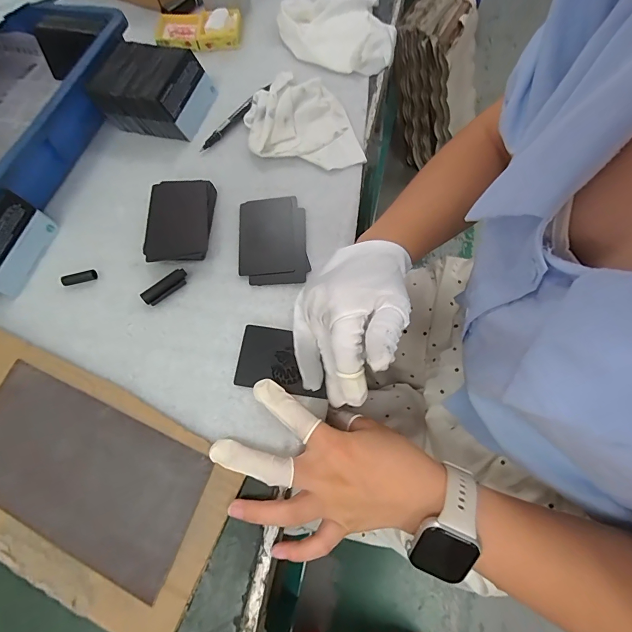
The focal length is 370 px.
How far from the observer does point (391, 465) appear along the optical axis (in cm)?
25.9

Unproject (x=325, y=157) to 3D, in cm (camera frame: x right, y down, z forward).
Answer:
(1.0, -17.1, 39.5)

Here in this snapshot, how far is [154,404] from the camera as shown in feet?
1.00

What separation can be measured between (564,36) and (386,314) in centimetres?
21.1

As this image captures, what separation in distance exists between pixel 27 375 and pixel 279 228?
0.26 metres

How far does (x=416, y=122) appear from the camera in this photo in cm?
122.1

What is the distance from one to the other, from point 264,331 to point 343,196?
0.542 ft

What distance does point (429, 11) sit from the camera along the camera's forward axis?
1.01 m

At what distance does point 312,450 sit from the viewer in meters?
0.27

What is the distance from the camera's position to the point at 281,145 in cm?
40.0

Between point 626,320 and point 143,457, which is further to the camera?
point 143,457

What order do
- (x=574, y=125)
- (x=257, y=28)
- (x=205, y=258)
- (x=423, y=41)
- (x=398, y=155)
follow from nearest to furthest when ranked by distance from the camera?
(x=574, y=125), (x=205, y=258), (x=257, y=28), (x=423, y=41), (x=398, y=155)

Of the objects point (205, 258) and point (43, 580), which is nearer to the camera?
point (43, 580)

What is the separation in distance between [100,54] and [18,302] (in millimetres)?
280

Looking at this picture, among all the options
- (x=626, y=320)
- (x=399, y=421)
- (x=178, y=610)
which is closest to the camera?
(x=626, y=320)

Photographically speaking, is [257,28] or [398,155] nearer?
[257,28]

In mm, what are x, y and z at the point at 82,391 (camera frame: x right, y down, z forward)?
(-196, 63, 307)

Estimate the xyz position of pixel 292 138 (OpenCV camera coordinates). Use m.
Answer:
(-0.026, -0.195, 0.403)

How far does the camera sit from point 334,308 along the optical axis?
10.35 inches

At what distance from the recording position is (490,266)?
27.0cm

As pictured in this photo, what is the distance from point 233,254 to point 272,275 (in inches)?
1.85

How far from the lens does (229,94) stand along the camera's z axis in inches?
17.80

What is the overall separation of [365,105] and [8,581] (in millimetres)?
543
